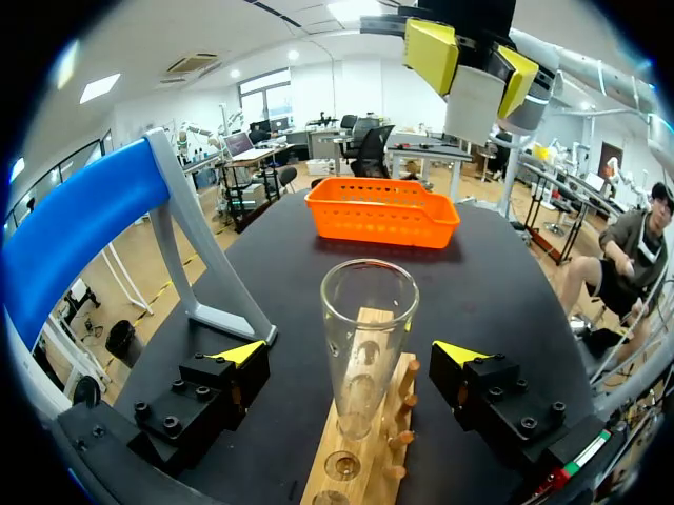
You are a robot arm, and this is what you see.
Query: Please report the distance between the lens and the surface at (466, 245).
Result: 422 millimetres
Query: From this vantage point, how far off is the surface at (273, 321)?
Result: 292 millimetres
Query: If I'm looking through this camera, how far away is the surface at (344, 149)?
Result: 2614 millimetres
